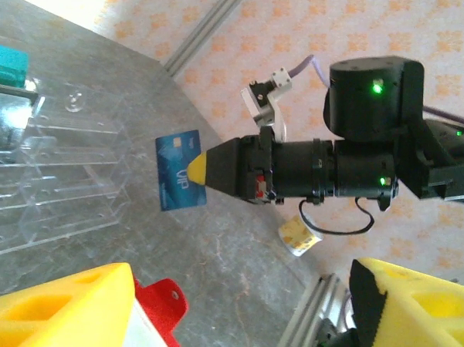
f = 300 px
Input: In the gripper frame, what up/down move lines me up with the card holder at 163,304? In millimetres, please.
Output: The up/down move of the end effector in its own frame that lines it up with the card holder at 163,304 is 175 millimetres down.
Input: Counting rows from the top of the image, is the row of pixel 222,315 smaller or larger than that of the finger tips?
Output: The row number is larger for pixel 222,315.
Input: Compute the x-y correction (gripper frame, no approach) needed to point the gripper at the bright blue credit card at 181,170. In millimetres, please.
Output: It's 70 millimetres to the left and 81 millimetres down.
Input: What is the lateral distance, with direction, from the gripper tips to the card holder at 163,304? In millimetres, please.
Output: 76 millimetres to the left.
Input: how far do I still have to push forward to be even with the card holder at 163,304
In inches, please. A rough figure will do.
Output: It's 5 inches.
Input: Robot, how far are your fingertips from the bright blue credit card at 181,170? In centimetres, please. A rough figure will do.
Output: Distance is 25 centimetres.
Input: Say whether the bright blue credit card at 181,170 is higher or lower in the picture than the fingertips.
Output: In the picture, the bright blue credit card at 181,170 appears higher than the fingertips.
